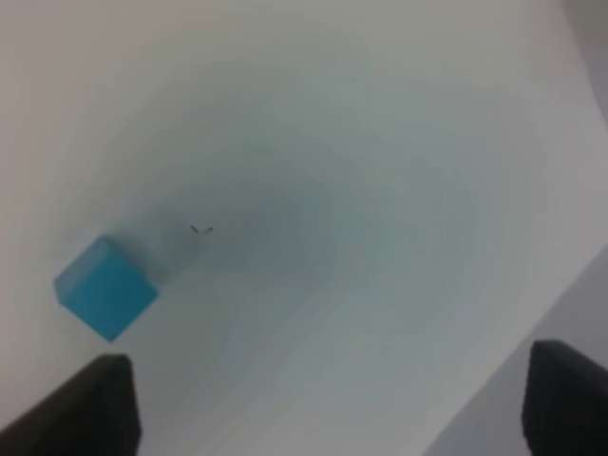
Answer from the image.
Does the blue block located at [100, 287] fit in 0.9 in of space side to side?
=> no
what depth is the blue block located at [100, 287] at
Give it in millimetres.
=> roughly 334 mm
